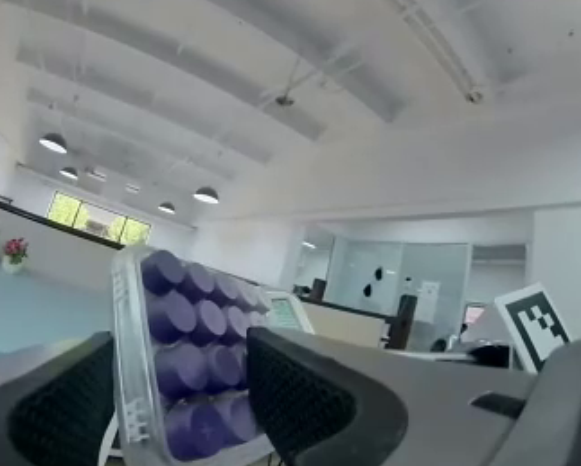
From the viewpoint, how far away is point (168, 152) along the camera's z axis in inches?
217.80

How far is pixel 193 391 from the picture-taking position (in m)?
0.086

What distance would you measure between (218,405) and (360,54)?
3616 mm

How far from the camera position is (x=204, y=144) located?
522.9cm

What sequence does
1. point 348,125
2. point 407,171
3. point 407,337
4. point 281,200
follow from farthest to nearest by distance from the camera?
point 281,200
point 348,125
point 407,171
point 407,337

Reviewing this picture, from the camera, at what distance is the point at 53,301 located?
685 mm

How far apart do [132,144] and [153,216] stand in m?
1.878

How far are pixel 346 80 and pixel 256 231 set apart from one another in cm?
335.8

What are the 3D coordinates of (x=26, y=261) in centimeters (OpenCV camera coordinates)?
(-112.3, 17.2, 81.8)

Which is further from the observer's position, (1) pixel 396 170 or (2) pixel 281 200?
(2) pixel 281 200

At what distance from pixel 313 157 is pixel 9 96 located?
18.990ft

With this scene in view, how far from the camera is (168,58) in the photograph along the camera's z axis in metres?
2.989

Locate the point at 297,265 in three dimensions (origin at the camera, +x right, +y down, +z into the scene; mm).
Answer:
(138, 578, 5091)

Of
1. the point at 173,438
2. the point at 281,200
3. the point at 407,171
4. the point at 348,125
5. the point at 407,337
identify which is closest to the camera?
the point at 173,438

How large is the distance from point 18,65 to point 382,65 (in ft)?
18.634

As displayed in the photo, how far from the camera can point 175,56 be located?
3045 mm

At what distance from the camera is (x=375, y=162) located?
13.118ft

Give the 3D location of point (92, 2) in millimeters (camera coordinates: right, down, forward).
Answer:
(-2165, -2897, 2016)

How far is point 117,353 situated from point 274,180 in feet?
17.940

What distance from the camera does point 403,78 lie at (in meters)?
3.160

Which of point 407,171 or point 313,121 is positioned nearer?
point 407,171

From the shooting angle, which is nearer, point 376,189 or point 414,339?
point 376,189

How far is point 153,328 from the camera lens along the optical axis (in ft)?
0.288
